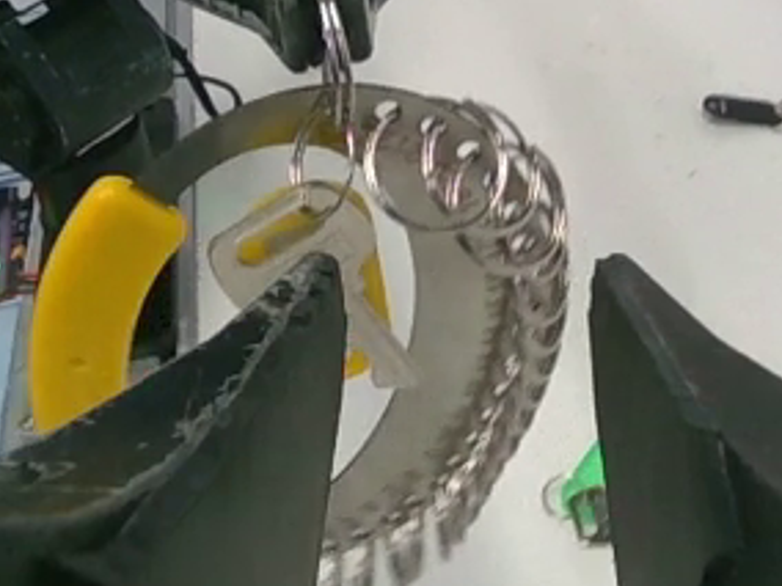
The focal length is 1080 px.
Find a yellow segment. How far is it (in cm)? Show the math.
Pixel: (122, 237)
Edges: (40, 289), (133, 324)
Size in pixels = sqrt((133 - 40)^2 + (324 - 289)^2) = 99 px
Actual size: about 1.7 cm
Depth = focal length * actual size / size in pixels = 1080 * 1.7 / 99 = 18.5 cm
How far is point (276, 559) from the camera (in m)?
0.096
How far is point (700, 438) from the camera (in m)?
0.084
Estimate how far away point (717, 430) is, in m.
0.086
